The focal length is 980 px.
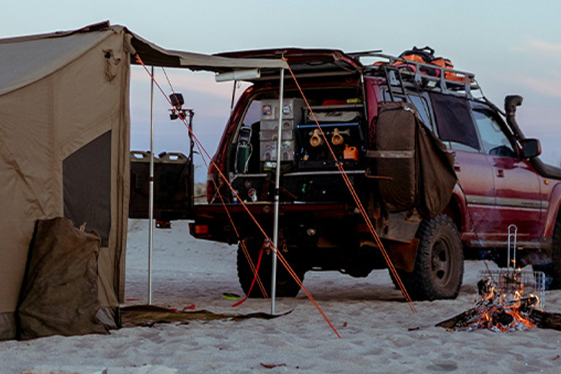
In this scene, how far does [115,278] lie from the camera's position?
7398mm

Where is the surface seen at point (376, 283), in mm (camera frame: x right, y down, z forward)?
(1303, 1312, 13250)

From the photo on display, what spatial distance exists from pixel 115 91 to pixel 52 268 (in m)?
1.53

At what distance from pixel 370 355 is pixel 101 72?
297cm

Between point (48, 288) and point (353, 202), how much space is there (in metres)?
2.93

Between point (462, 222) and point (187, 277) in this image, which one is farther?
point (187, 277)

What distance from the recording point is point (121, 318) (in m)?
7.65

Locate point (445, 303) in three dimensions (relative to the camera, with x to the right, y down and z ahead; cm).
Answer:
(152, 108, 905)

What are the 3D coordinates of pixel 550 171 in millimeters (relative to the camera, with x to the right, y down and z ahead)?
(3014, -171, 10945)

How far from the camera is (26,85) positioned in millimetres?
6715

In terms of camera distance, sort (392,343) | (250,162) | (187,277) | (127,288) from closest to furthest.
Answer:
(392,343) → (250,162) → (127,288) → (187,277)

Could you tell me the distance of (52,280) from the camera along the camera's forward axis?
6.70 metres

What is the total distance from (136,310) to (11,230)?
5.62 ft

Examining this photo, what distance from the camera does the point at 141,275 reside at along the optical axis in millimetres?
14609

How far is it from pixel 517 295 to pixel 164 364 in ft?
9.97

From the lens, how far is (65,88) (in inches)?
277

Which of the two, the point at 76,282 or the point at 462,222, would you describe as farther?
the point at 462,222

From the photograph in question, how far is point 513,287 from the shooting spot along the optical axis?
7.63 meters

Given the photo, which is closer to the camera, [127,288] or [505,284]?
[505,284]

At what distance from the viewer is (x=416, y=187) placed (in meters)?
8.61

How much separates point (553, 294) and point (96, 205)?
5.33 m

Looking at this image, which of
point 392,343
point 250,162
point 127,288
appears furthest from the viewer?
point 127,288

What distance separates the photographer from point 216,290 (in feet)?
38.3
